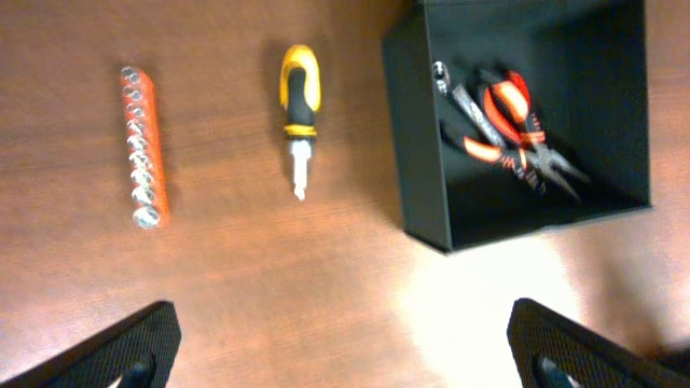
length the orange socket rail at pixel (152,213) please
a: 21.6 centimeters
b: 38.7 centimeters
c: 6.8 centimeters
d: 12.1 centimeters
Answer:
d
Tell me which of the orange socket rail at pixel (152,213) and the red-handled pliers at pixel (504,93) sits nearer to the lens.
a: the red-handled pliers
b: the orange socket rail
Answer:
b
